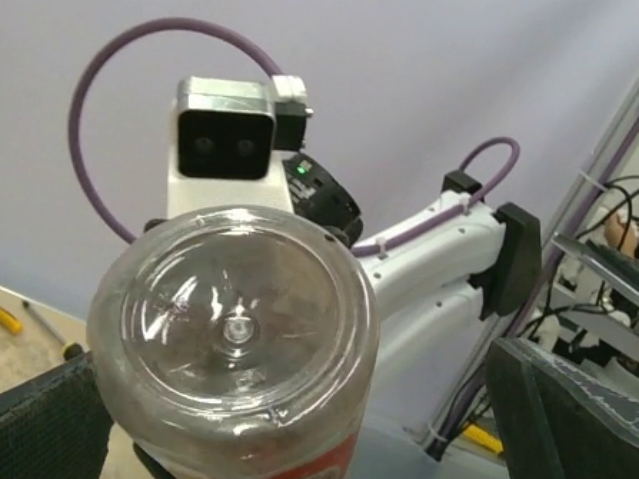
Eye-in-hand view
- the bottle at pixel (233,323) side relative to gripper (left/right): Left
